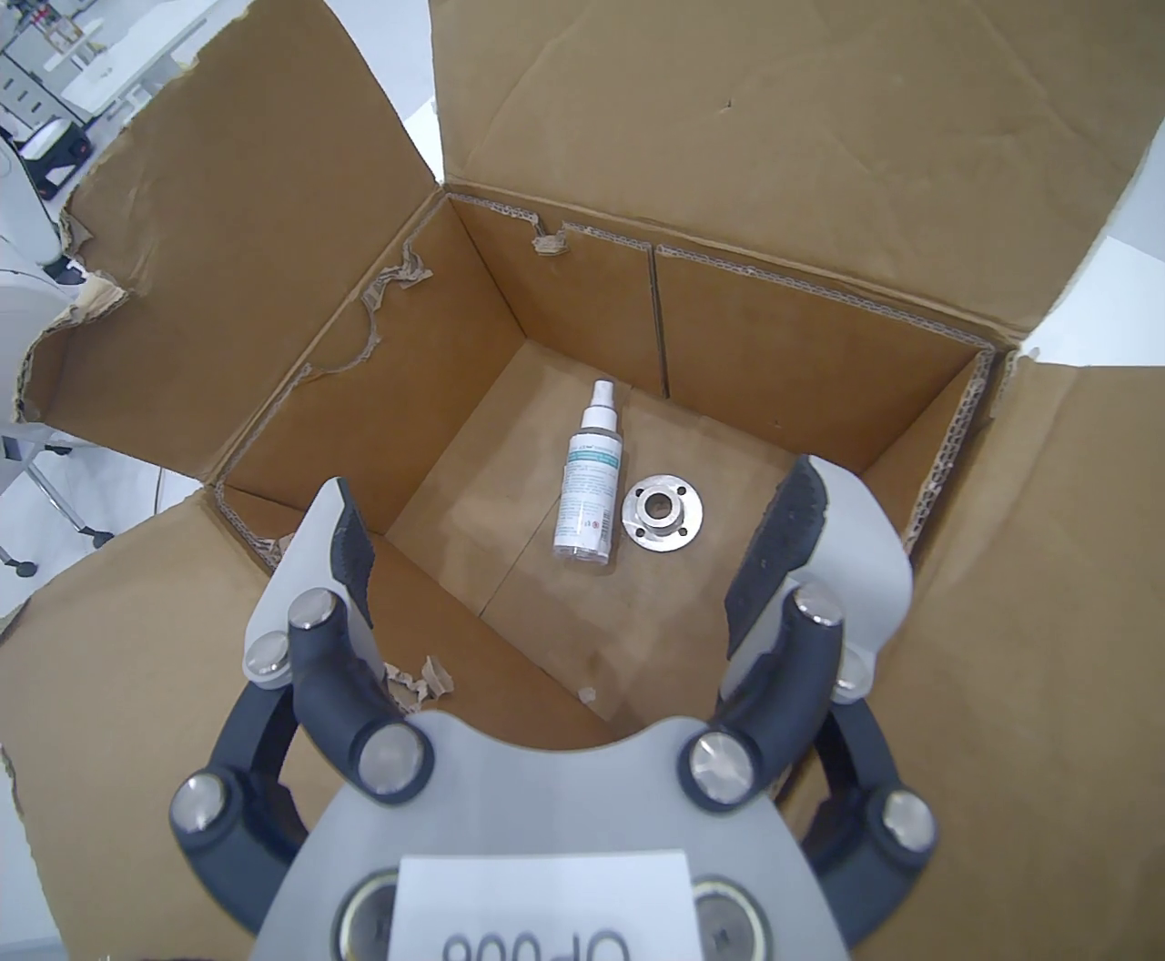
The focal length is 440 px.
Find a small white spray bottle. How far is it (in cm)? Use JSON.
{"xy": [592, 483], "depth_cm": 30.3}
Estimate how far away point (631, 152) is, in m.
0.19
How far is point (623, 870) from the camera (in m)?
0.05
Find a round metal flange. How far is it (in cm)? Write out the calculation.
Position in the image: (662, 512)
Opposite edges: (621, 514), (703, 514)
Size in the image = 703 - 621 = 82 px
Real size ≈ 5.8 cm
Depth = focal length · real size / size in the image = 440 · 5.8 / 82 = 31.1 cm
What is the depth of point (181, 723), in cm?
15.7
